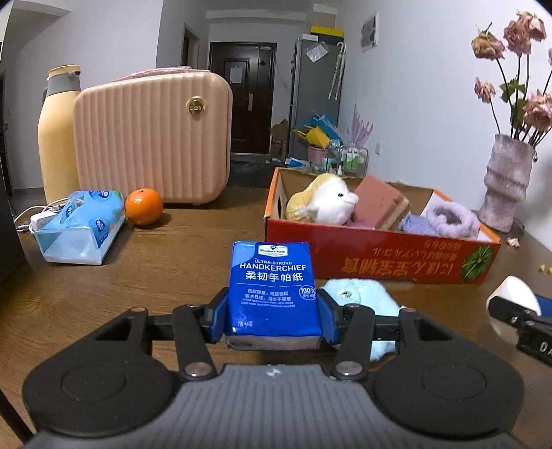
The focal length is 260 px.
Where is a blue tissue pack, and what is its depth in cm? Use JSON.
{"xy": [273, 304], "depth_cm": 13.5}
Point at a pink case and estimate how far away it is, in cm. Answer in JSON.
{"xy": [138, 136], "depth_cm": 36.9}
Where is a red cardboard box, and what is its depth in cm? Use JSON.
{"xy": [342, 251], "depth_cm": 26.9}
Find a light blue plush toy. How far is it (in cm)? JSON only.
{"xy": [365, 292], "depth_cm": 21.7}
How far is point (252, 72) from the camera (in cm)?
394.6
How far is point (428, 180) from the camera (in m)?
1.15
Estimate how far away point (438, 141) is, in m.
1.04
